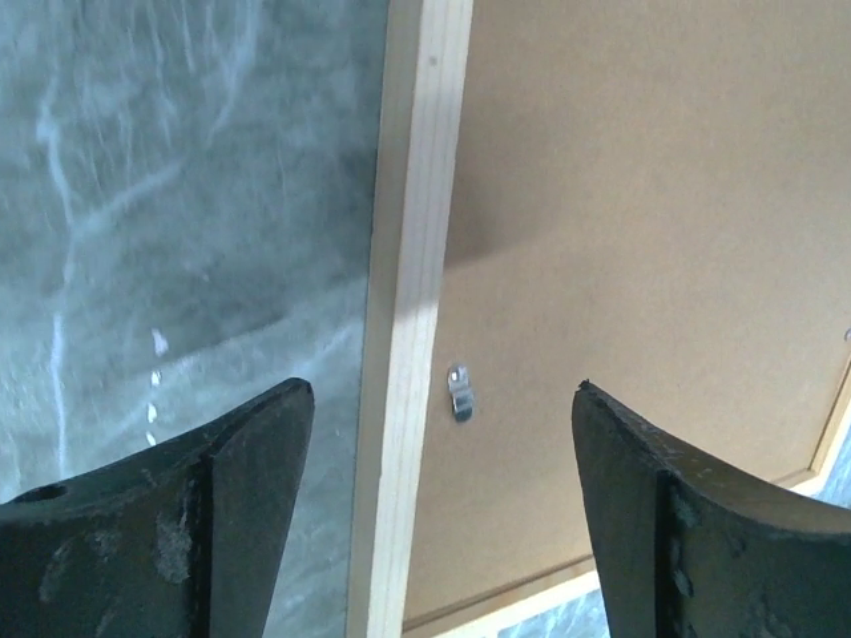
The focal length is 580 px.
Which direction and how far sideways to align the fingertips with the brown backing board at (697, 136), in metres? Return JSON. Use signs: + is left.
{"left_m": -0.10}
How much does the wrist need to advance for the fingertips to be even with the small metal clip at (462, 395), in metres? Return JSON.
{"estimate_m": 0.03}
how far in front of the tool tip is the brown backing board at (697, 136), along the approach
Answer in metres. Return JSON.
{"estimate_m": 0.11}
